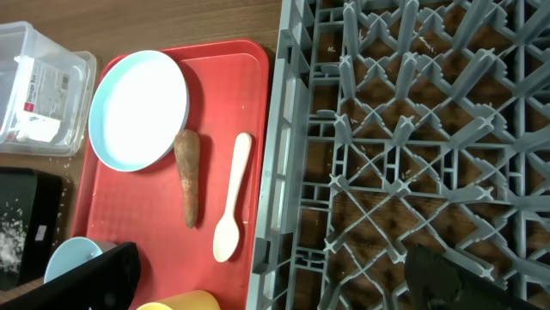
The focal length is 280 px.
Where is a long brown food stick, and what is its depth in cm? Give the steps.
Pixel: (186, 141)
Edges: (187, 130), (187, 226)
Span in the image = 226 − 130 = 96 px
True span ≈ 12.1 cm
Distance = focal length × true span / span in the image = 280 × 12.1 / 96 = 35.3 cm
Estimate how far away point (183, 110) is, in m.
0.377
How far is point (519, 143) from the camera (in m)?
0.252
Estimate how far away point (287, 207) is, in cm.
27.7
